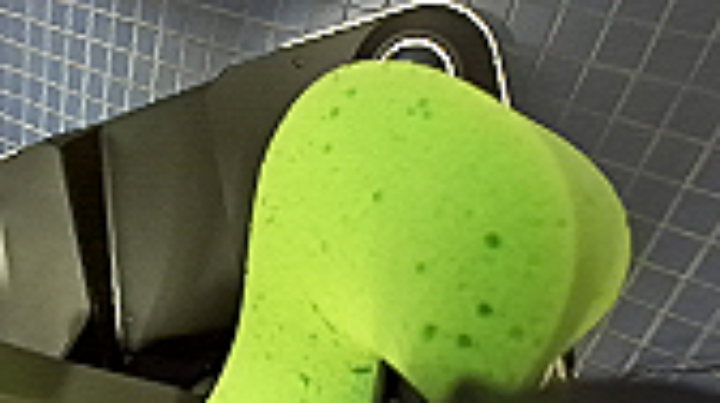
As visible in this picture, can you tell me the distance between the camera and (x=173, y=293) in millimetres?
382

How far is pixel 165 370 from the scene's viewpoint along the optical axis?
0.365m

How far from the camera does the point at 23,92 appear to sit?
775 millimetres

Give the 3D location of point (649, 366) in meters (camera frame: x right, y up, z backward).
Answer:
(0.397, -0.214, -0.492)

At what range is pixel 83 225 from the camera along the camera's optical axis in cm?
39.8

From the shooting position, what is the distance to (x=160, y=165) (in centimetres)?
39.5

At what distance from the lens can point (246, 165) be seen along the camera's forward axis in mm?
311

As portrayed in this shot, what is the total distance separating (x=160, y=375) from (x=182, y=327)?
0.046m

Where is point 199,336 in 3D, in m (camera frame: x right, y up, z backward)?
(-0.151, -0.132, -0.374)

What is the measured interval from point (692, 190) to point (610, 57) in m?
0.186

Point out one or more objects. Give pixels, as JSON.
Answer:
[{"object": "sponge", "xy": [430, 237]}]

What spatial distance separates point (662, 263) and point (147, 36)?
0.856 metres

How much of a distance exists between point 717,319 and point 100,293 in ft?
2.386

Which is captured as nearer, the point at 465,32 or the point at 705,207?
the point at 465,32

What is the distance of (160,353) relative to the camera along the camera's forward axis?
1.278 feet

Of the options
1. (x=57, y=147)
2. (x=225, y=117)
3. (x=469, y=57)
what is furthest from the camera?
(x=57, y=147)

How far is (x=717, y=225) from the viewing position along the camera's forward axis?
44.1 cm

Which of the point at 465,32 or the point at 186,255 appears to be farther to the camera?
the point at 186,255
